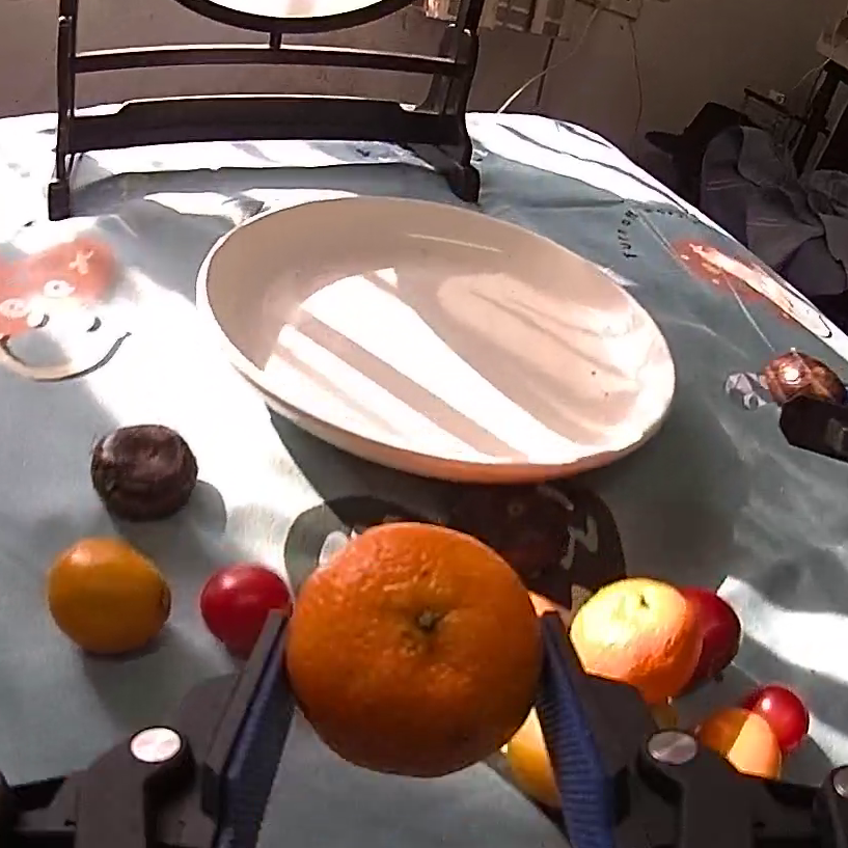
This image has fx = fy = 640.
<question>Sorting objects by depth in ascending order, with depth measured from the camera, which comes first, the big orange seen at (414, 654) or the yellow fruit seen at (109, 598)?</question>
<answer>the big orange</answer>
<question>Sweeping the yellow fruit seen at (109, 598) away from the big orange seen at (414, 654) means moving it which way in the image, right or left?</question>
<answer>left</answer>
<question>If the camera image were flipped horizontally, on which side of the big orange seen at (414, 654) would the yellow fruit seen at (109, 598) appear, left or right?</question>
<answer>right</answer>
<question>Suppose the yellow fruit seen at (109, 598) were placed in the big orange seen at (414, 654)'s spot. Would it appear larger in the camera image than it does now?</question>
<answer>yes</answer>
